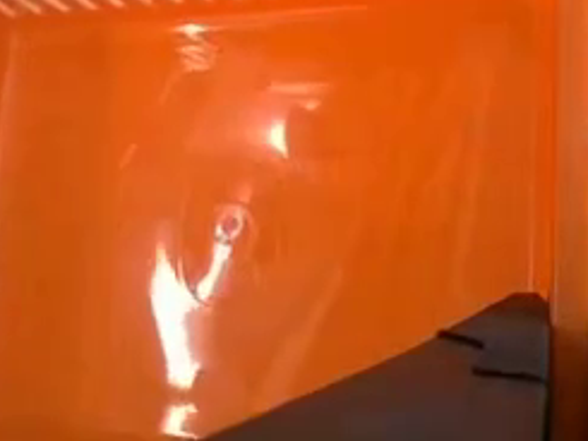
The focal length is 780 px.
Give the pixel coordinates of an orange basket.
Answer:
(572, 121)

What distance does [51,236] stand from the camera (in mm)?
227

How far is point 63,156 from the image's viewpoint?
228mm

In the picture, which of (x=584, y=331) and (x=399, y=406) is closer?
(x=399, y=406)

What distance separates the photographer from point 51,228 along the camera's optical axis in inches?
8.94

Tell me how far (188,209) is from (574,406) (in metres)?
0.143

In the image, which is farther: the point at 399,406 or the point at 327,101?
the point at 327,101

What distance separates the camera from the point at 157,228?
0.214 metres

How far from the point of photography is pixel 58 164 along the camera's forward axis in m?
0.229

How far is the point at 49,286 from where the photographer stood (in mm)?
225

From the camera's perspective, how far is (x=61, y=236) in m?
0.226

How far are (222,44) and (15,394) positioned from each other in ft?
0.351

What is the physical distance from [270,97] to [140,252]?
0.053 meters

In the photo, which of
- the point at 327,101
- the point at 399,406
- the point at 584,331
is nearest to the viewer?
the point at 399,406

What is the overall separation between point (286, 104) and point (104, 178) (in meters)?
0.054

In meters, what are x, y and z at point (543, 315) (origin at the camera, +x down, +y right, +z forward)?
(0.012, 0.030, 0.090)

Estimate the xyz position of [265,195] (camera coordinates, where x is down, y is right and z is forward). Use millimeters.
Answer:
(-6, -6, 203)

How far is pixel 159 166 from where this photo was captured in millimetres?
216
